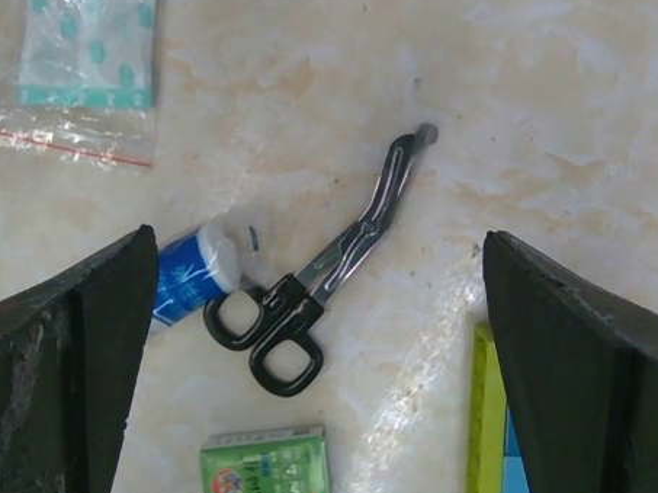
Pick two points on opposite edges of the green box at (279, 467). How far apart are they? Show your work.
Physical span ≈ 5.7 cm
Endpoints: (203, 474), (326, 464)
Span in pixels = √((326 − 203)² + (474 − 464)²) = 123 px
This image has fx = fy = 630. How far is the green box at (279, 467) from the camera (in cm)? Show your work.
Depth = focal length × physical span / span in pixels = 630 × 5.7 / 123 = 29.2 cm
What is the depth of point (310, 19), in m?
0.306
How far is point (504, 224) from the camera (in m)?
0.300
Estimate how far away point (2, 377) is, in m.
0.078
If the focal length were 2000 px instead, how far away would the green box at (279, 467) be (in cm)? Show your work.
Depth = focal length × physical span / span in pixels = 2000 × 5.7 / 123 = 92.7 cm
